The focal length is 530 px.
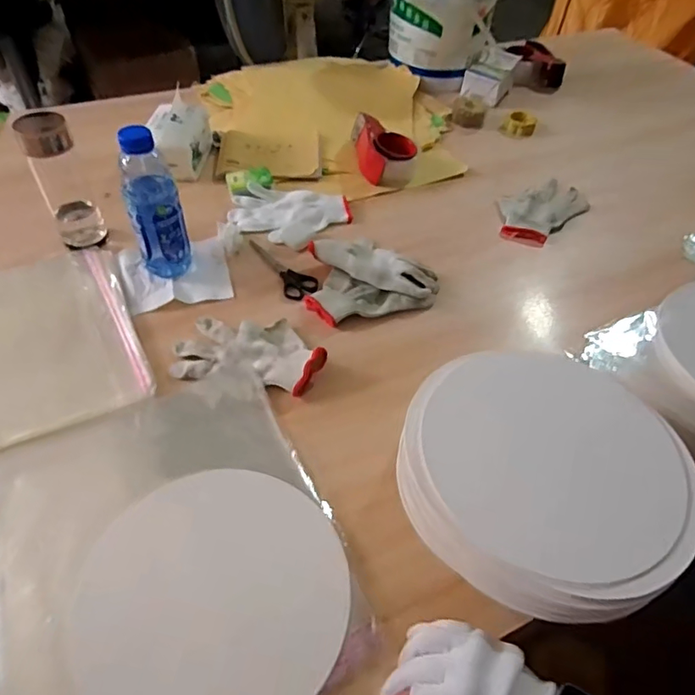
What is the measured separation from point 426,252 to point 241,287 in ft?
0.956

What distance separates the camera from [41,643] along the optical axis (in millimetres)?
450

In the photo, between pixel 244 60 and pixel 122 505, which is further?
pixel 244 60

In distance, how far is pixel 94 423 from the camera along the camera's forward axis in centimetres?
59.2

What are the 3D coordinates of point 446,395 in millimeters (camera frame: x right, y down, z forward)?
(101, 49, 542)

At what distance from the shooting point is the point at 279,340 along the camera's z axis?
682mm

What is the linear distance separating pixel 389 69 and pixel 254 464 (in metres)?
1.007

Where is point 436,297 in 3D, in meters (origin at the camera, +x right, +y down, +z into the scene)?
(0.129, -0.072, 0.763)

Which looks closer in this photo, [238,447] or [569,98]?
[238,447]

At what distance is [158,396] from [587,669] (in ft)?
3.039

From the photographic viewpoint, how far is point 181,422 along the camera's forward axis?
595mm

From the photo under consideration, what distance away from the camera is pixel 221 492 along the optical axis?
546 mm

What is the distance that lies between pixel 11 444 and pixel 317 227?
1.670ft

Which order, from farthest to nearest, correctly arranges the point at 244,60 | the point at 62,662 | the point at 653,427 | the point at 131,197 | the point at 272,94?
the point at 244,60
the point at 272,94
the point at 131,197
the point at 653,427
the point at 62,662

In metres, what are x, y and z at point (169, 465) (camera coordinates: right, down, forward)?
(-0.187, 0.125, 0.558)

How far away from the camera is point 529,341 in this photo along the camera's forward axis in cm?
68.5

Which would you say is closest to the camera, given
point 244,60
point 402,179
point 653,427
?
point 653,427

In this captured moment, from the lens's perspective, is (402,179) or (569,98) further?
(569,98)

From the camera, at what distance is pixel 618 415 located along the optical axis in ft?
1.754

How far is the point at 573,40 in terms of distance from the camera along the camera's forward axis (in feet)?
5.023

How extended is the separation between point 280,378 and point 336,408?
0.248 ft

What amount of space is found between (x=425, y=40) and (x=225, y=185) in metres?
0.589

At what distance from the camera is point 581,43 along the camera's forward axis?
1.513 metres
